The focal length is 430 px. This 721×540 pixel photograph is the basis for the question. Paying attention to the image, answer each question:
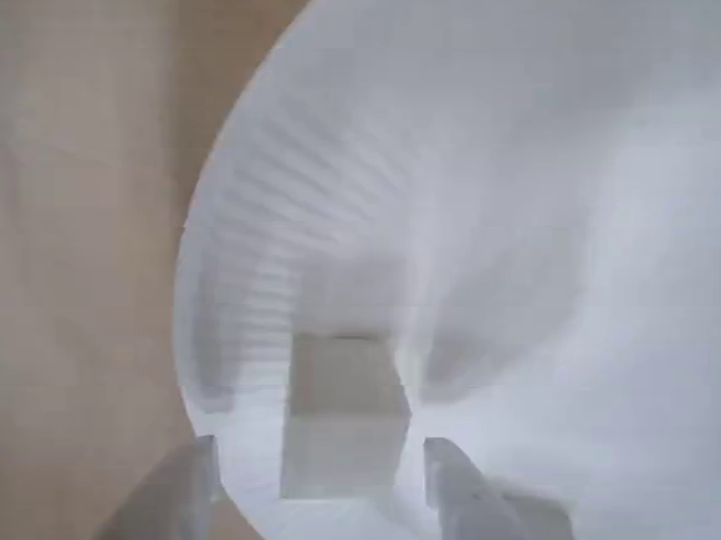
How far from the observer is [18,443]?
10.8 cm

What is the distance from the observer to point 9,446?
4.29 inches

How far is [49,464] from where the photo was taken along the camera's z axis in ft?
0.367

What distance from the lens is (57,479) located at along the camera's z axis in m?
0.115

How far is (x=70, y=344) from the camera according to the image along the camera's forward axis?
0.094 m

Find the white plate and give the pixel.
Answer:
(551, 217)

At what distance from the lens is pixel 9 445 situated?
0.109 metres

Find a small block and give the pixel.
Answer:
(339,415)

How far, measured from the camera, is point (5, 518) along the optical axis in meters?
0.123
